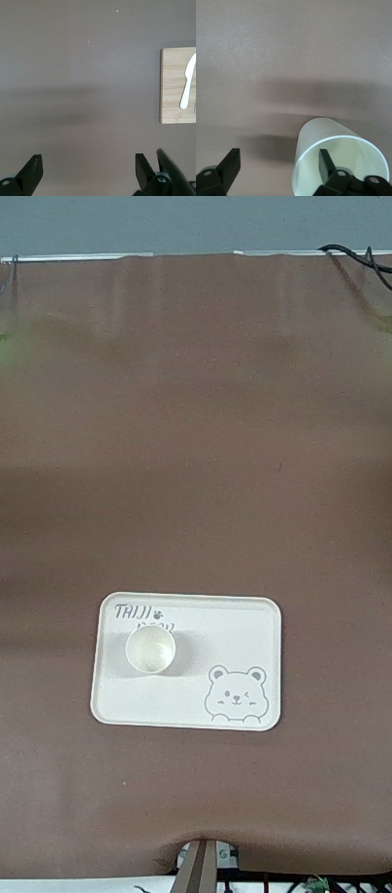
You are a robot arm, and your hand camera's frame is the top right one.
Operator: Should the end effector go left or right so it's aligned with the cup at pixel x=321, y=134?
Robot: right
